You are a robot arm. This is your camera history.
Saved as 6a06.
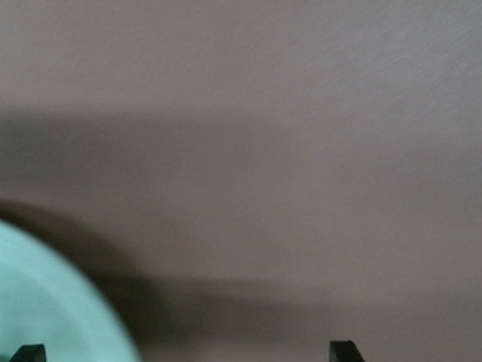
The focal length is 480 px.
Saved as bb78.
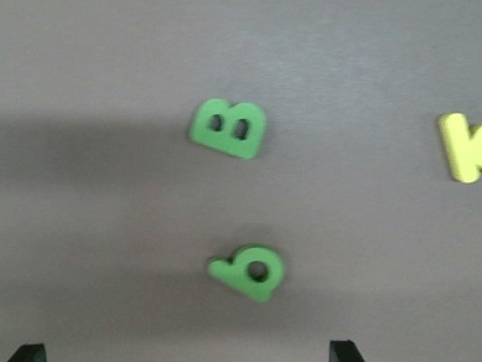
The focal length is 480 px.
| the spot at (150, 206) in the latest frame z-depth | 0.227m |
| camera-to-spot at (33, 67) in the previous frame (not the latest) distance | 0.199m |
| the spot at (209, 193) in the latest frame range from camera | 0.227m |
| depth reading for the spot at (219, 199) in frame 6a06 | 0.209m |
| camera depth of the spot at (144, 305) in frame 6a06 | 0.217m |
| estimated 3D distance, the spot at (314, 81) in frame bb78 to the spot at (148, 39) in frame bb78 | 0.078m |
